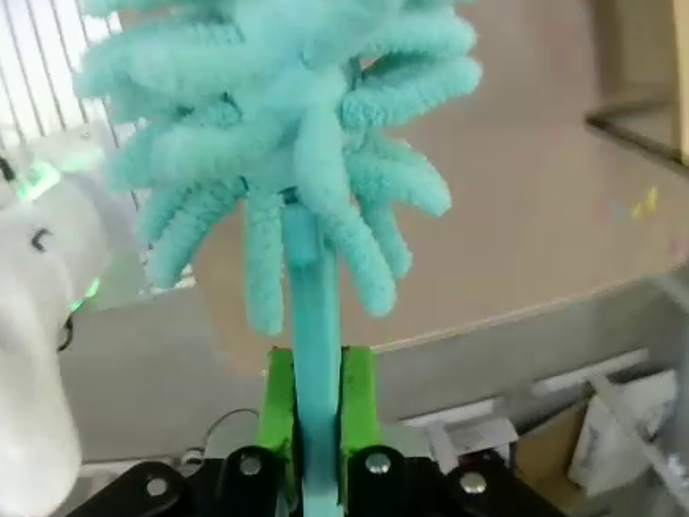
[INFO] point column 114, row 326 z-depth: 1583 mm.
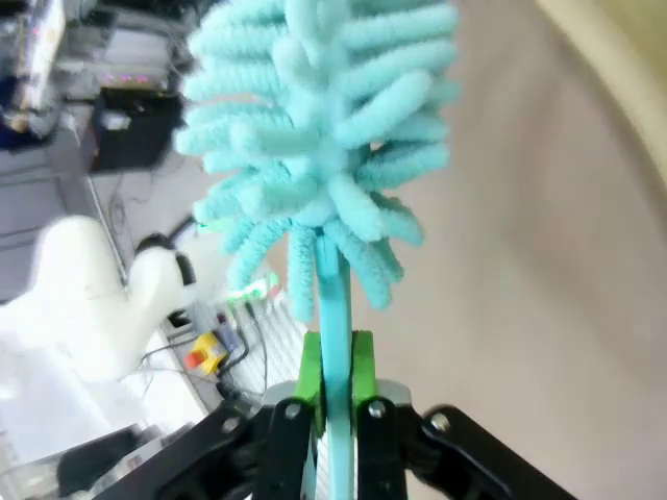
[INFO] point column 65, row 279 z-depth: 432 mm.
